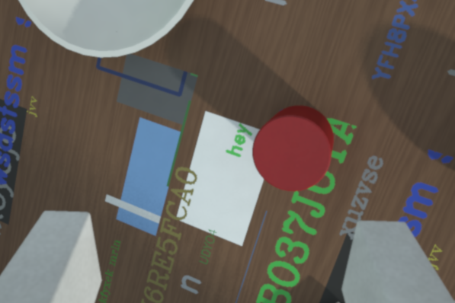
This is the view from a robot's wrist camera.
How far to the side of the end effector does the cylinder lie?
A: right: 0.029 m
B: left: 0.029 m
A

The spot at (421, 144) is on the left or the right of the end effector?
A: right
B: left
A

What lateral correction lines the TCP up with the spot at (261, 240)?
A: left: 0.021 m
B: right: 0.021 m
B

How far forward along the gripper's pointing direction does the cylinder sit relative to the gripper's fingertips?
A: 0.161 m
B: 0.093 m
B

After going 0.2 m forward, am I still short of the spot at (421, 144)?
A: No
B: Yes
A

